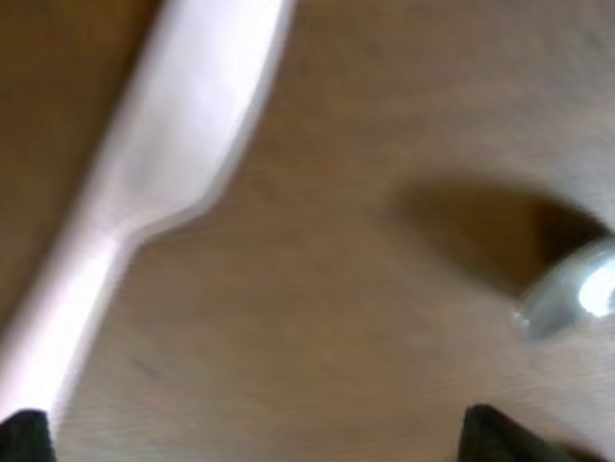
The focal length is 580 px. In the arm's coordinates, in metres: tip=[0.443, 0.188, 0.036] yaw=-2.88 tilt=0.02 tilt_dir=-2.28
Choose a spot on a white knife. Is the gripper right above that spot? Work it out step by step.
White knife: pixel (200, 81)
Where the gripper would land: (254, 287)
Gap right in the picture ≈ -0.012 m
Gap up in the picture ≈ 0.049 m
Picture right, in the arm's axes = (cos(yaw), sin(yaw)) = (cos(-2.88), sin(-2.88)) = (-0.966, -0.259)
Picture up, in the arm's axes = (-sin(yaw), cos(yaw)) = (0.259, -0.966)
Move = gap right · picture right + gap up · picture up = -0.012 · (-0.966, -0.259) + 0.049 · (0.259, -0.966) = (0.024, -0.044) m
Goal = tip + move = (0.443, 0.188) + (0.024, -0.044) = (0.467, 0.144) m
Length of the move = √(0.024² + (-0.044)²) = 0.050 m
Lined up (within 0.02 m)? 0.050 ≥ 0.02, so no
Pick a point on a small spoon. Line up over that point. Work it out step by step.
Small spoon: pixel (598, 284)
Where the gripper would land: (254, 287)
Gap right in the picture ≈ 0.083 m
Gap up in the picture ≈ 0.001 m
Picture right, in the arm's axes = (cos(yaw), sin(yaw)) = (cos(-2.88), sin(-2.88)) = (-0.966, -0.259)
Picture up, in the arm's axes = (-sin(yaw), cos(yaw)) = (0.259, -0.966)
Move = gap right · picture right + gap up · picture up = 0.083 · (-0.966, -0.259) + 0.001 · (0.259, -0.966) = (-0.080, -0.022) m
Goal = tip + move = (0.443, 0.188) + (-0.080, -0.022) = (0.363, 0.166) m
Length of the move = √((-0.080)² + (-0.022)²) = 0.083 m
Already lined up (within 0.02 m)? 0.083 ≥ 0.02, so no
